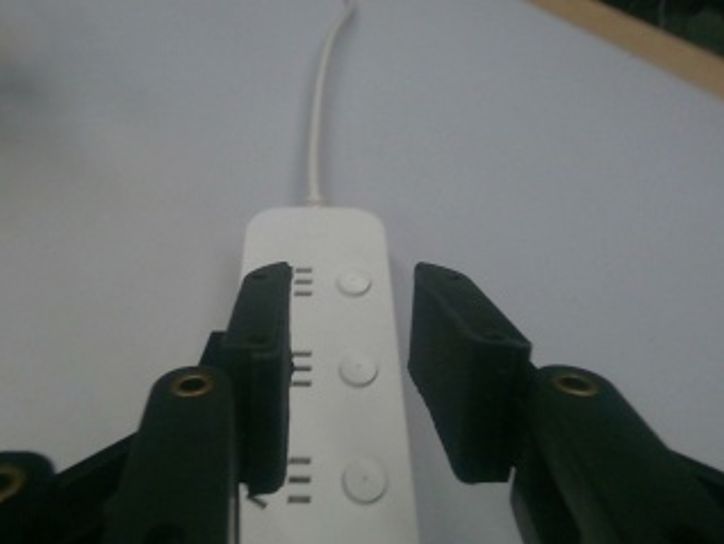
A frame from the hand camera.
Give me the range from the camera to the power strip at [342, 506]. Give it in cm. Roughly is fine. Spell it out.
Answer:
sixteen centimetres
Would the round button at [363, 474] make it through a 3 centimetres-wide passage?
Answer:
yes
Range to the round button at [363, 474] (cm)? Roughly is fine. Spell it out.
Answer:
seventeen centimetres
